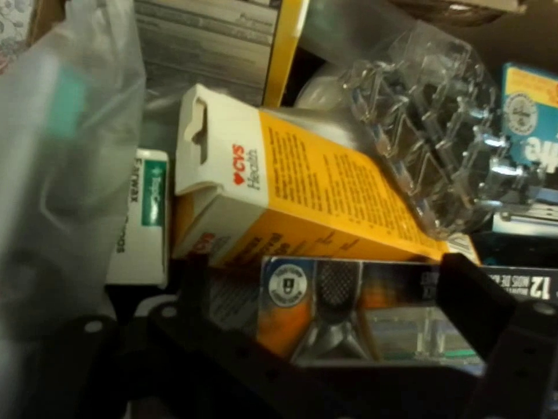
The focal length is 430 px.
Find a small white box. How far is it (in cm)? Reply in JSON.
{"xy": [145, 238], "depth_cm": 13.2}
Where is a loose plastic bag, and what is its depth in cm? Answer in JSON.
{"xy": [83, 203], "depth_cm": 11.8}
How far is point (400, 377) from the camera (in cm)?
9.2
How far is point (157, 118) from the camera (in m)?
0.149
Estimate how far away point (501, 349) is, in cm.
9.1
